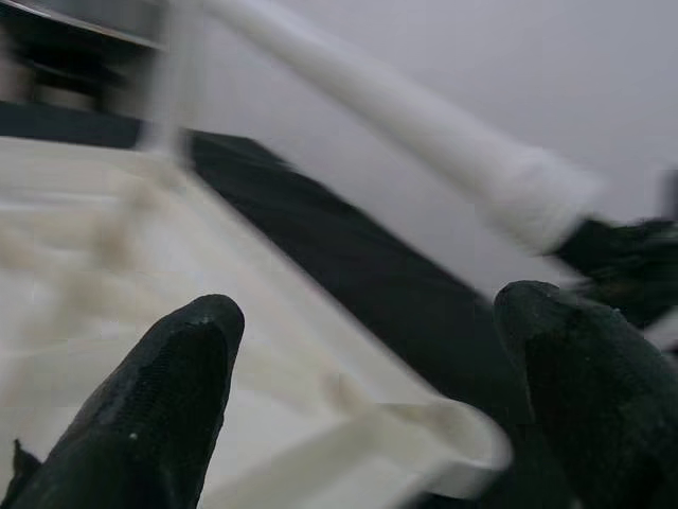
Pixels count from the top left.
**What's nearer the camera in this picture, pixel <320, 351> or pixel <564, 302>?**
Pretty sure it's pixel <564, 302>.

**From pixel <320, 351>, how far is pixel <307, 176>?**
It's about 57.3 cm.

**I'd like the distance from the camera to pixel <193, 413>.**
The depth is 7.1 cm.

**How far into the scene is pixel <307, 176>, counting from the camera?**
It's 82.3 cm away.

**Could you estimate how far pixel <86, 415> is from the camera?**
The camera is 6.1 cm from pixel <86, 415>.

